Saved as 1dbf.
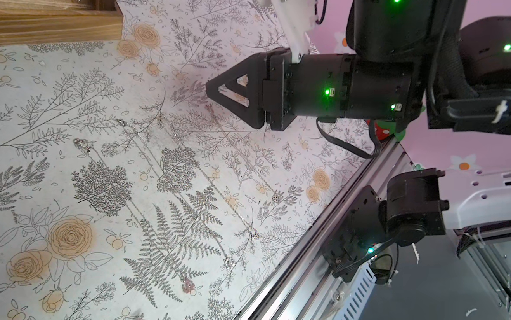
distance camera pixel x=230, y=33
The z-distance from the camera to pixel x=230, y=33 is 488 mm.

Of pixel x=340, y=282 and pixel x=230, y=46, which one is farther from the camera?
Between pixel x=340, y=282 and pixel x=230, y=46, the one that lies farther from the camera is pixel x=230, y=46.

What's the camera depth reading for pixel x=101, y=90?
In camera coordinates, pixel x=101, y=90 has a depth of 326 mm.

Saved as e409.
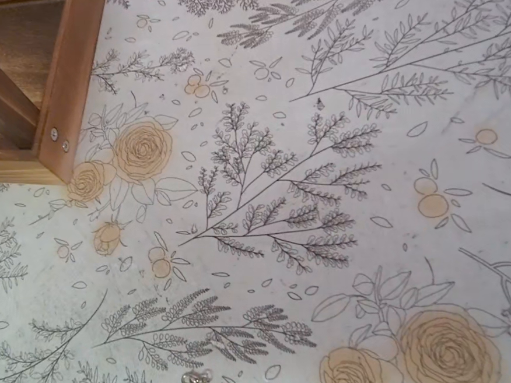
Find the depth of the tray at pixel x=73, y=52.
The camera sees the tray at pixel x=73, y=52 at a depth of 231 mm.

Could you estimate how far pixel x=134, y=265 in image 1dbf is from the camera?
Pixel x=134, y=265 in image 1dbf has a depth from the camera of 266 mm.

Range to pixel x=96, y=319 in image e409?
Pixel x=96, y=319 in image e409 sits 201 mm from the camera.

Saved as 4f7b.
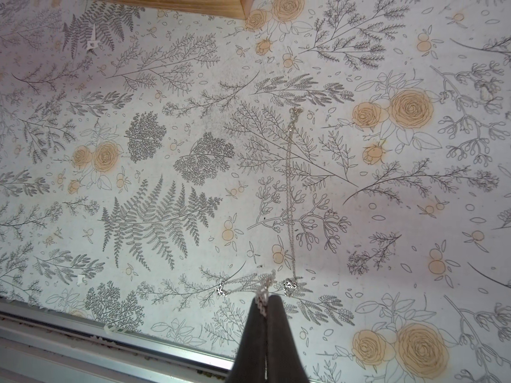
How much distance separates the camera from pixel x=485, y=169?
The range from the camera to pixel x=485, y=169 is 195 mm.

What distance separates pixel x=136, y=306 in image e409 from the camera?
The estimated depth of pixel x=136, y=306 in image e409 from the camera is 205 mm.

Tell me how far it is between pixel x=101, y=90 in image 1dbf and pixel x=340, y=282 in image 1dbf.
Between pixel x=101, y=90 in image 1dbf and pixel x=340, y=282 in image 1dbf, the distance is 419 mm.

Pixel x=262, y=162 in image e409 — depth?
The camera sees pixel x=262, y=162 in image e409 at a depth of 237 mm.

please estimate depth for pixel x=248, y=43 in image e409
Pixel x=248, y=43 in image e409 sits 265 mm from the camera.

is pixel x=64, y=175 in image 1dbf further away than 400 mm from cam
no

